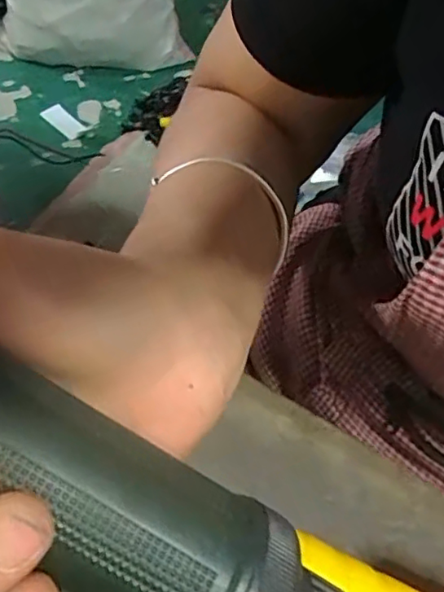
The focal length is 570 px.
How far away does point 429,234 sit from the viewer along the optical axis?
0.237 m

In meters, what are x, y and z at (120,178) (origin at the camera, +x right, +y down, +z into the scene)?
(-0.281, -0.322, 1.520)

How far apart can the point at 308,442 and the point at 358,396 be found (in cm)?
14.2

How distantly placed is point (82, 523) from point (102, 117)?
5.561ft

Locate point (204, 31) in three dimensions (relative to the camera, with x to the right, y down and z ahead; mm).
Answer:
(-75, -1135, 2371)

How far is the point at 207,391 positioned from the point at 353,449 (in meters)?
0.118

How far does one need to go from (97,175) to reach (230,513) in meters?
1.453

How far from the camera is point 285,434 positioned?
9.99 inches

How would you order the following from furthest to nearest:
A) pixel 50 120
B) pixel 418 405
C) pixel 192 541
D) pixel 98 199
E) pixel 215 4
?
pixel 215 4, pixel 50 120, pixel 98 199, pixel 418 405, pixel 192 541

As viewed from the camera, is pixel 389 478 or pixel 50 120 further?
pixel 50 120

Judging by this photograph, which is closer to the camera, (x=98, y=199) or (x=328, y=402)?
(x=328, y=402)

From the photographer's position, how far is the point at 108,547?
12.5 centimetres

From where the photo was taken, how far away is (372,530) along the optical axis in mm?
237

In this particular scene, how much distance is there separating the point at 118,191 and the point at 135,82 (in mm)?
537

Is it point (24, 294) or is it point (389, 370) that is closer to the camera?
point (24, 294)

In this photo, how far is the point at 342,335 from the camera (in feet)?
1.291

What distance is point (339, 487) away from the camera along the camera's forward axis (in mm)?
245

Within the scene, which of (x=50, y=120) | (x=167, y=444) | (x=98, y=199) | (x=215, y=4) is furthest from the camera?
(x=215, y=4)

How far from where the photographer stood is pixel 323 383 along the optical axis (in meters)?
0.395

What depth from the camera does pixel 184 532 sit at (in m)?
0.129

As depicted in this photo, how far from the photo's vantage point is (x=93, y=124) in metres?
1.650

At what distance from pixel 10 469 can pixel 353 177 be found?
1.085 ft

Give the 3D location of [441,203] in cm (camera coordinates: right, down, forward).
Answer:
(8.4, -3.6, 22.7)
